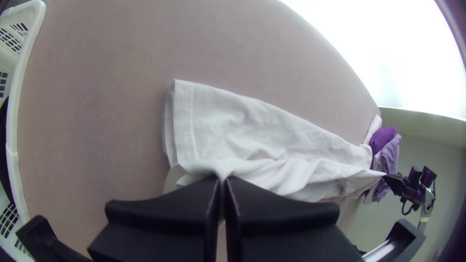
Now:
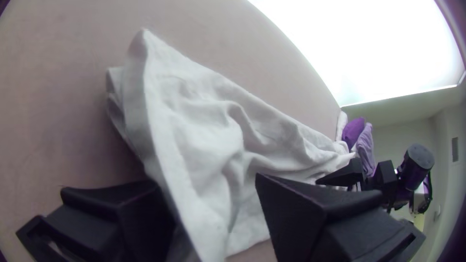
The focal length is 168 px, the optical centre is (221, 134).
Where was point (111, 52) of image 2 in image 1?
[174, 76]
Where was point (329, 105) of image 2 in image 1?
[365, 106]
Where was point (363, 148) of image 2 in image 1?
[386, 158]
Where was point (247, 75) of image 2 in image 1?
[274, 86]
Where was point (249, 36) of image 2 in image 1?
[283, 48]
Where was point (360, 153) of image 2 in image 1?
[382, 161]
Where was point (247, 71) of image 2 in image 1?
[275, 82]
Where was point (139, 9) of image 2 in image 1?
[190, 38]
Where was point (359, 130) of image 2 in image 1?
[387, 139]
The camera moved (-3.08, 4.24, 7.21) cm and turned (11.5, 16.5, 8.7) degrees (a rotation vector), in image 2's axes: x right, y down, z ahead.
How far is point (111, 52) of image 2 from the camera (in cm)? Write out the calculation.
Match in image 1: (174, 76)
Lens distortion: too large to triangulate
Estimated depth ≈ 9.4 cm
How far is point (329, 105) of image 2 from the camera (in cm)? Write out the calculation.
Match in image 1: (365, 106)
Lens distortion: too large to triangulate
Estimated depth ≈ 49.6 cm
